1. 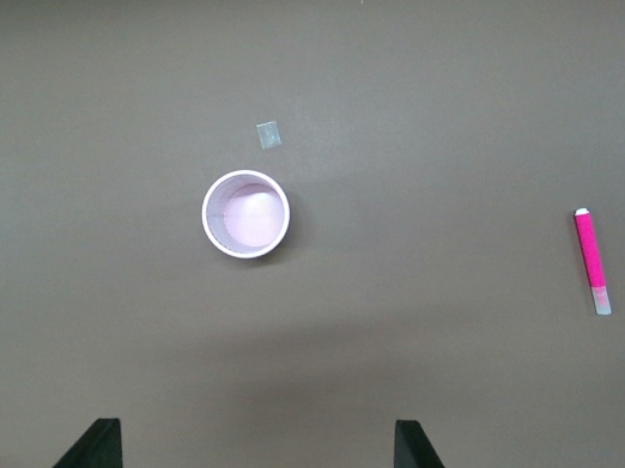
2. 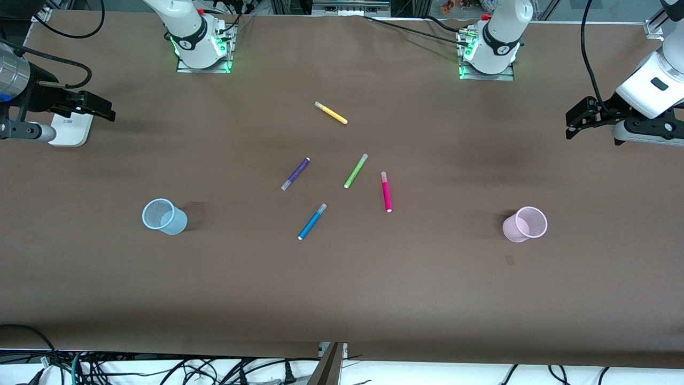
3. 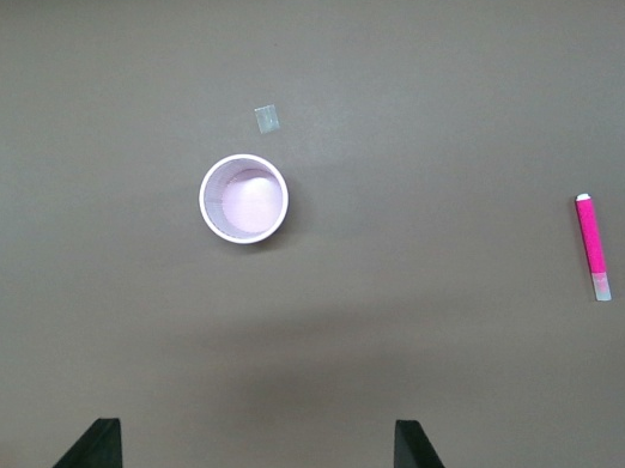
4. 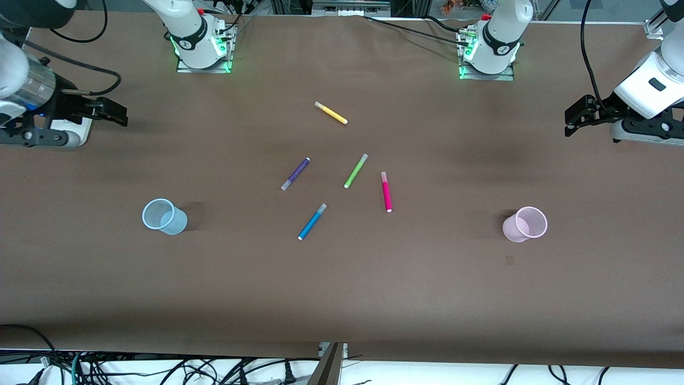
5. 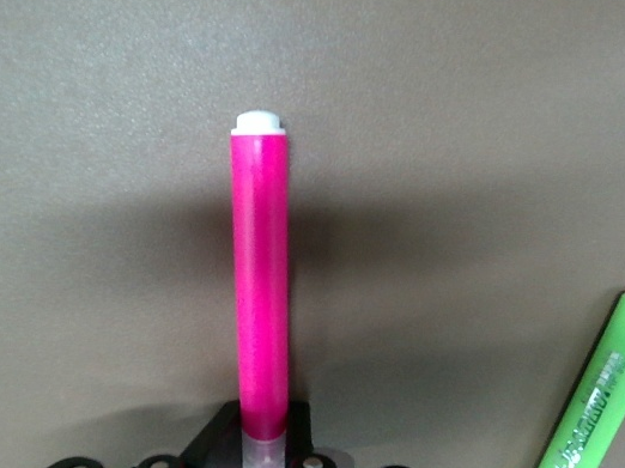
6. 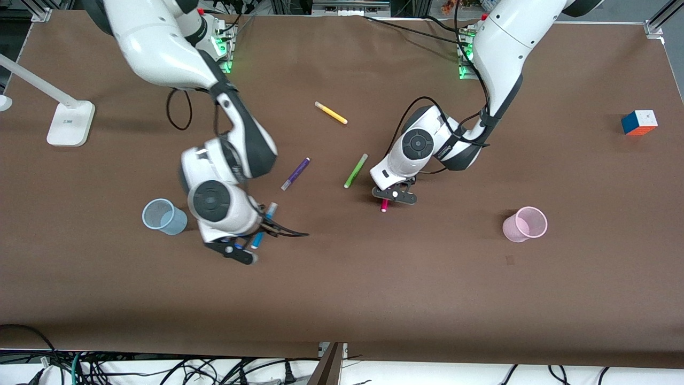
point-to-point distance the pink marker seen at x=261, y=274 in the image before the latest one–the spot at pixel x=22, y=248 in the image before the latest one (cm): 7.4
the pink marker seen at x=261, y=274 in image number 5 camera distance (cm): 13.0
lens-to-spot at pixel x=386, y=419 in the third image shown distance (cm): 58.0
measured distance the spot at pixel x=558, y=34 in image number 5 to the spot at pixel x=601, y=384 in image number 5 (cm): 11.3
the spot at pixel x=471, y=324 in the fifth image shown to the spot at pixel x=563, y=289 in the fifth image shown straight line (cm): 3.4
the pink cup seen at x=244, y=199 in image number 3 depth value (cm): 53.8
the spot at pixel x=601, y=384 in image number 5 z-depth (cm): 15.7
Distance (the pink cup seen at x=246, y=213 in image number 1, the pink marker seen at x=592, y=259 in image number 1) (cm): 41.6
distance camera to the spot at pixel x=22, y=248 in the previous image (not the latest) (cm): 13.5
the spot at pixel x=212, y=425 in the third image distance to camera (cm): 57.7
